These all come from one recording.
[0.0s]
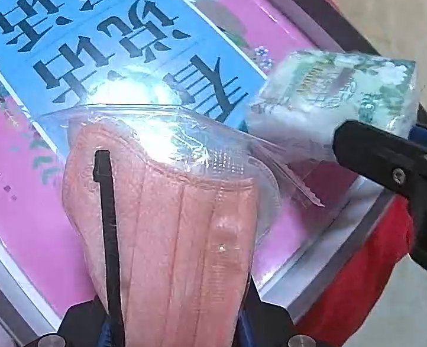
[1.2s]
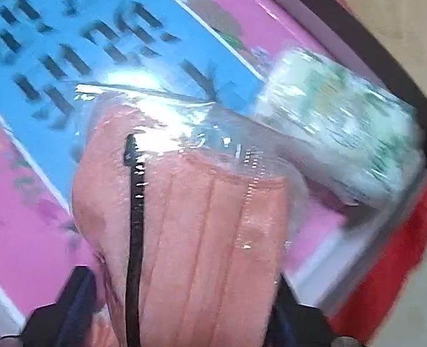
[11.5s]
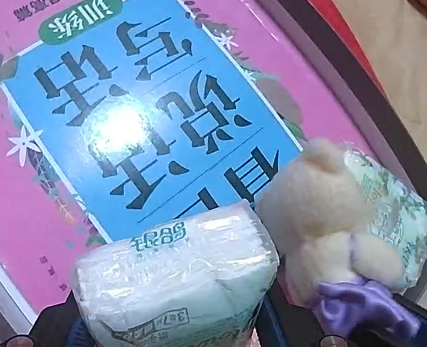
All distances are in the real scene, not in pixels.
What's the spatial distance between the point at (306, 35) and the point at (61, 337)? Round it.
21cm
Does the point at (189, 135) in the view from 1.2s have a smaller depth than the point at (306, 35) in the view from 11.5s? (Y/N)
Y
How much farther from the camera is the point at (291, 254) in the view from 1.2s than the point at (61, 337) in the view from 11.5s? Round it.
9cm
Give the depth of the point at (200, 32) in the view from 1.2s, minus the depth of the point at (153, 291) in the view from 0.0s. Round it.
9cm
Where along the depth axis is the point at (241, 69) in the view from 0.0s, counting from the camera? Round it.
20cm
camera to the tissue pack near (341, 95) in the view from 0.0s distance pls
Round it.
15cm
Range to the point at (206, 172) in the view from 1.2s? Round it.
10cm
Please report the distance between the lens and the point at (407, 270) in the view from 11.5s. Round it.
18cm
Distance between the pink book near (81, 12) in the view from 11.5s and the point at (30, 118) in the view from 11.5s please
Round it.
7cm
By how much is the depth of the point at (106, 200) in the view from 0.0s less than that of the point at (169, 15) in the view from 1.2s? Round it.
9cm
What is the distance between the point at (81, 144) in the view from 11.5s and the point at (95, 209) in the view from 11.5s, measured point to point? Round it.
3cm
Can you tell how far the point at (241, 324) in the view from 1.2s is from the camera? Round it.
9cm
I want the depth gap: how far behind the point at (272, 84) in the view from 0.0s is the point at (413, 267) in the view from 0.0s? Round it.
62cm
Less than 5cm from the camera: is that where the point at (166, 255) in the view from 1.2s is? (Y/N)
N
